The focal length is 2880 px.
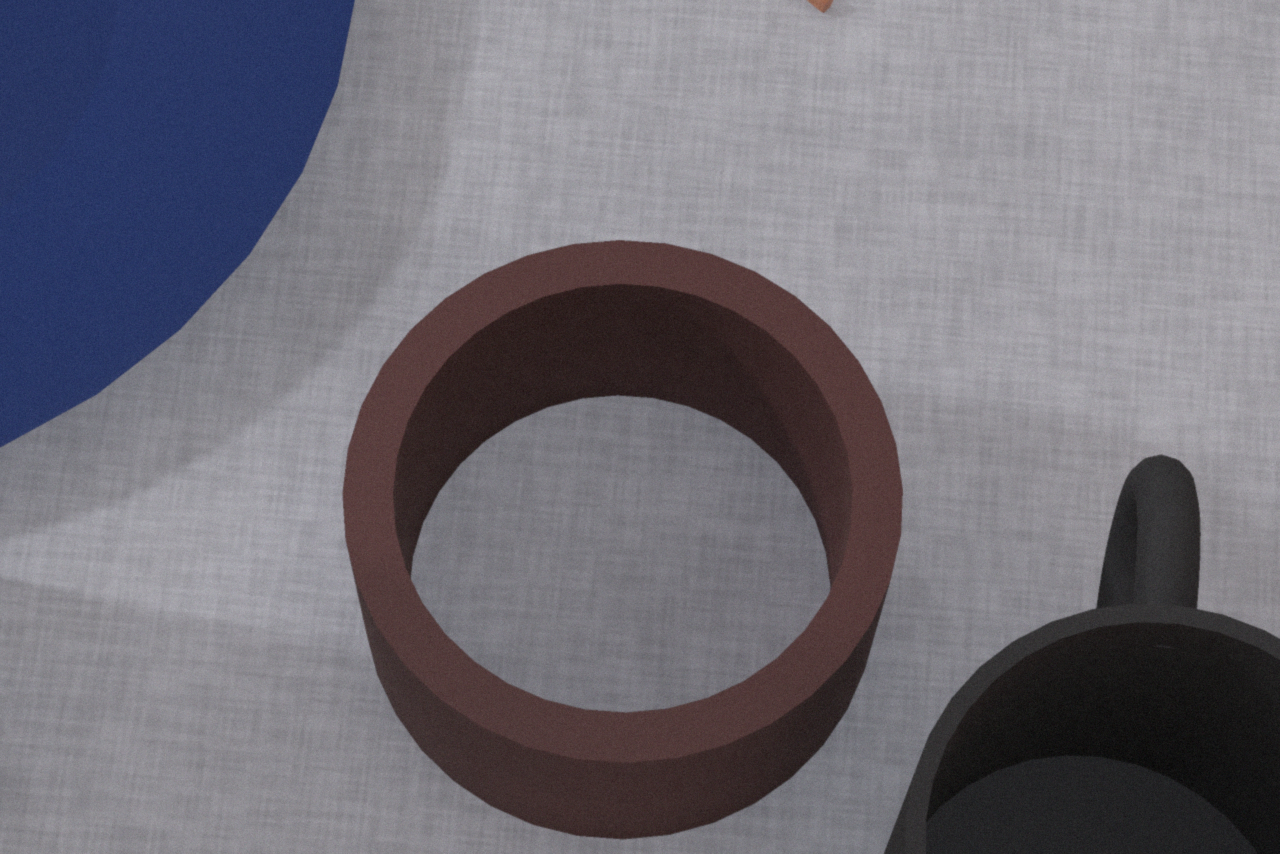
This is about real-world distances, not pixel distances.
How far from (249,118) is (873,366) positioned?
12.6 centimetres

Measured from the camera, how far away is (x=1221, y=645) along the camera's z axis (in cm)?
44.2

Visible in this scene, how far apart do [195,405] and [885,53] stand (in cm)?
15.1

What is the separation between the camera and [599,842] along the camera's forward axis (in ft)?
1.645

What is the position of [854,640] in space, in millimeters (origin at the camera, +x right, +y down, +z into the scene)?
(35, 35, 466)

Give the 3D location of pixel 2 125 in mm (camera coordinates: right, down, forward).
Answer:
(-122, -58, 549)

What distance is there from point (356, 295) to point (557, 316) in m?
0.059

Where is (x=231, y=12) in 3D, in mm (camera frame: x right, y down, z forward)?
(-78, -79, 552)

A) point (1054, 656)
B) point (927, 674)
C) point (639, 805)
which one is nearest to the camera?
point (1054, 656)

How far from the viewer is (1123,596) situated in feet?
1.615

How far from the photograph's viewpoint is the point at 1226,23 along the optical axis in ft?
1.861

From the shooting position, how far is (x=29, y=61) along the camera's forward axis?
21.85 inches

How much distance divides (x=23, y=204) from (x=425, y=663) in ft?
0.455

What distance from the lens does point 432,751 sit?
19.68 inches

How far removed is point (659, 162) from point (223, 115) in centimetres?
8.3

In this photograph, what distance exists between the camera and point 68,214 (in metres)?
0.537

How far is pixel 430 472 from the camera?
51.2 centimetres

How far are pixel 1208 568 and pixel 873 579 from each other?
0.084 m

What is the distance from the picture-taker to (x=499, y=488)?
527 mm

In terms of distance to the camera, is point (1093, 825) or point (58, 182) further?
point (58, 182)

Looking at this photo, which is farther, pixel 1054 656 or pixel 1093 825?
pixel 1093 825

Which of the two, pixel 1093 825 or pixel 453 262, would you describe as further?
pixel 453 262

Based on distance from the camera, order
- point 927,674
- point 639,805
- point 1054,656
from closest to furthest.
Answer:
point 1054,656
point 639,805
point 927,674
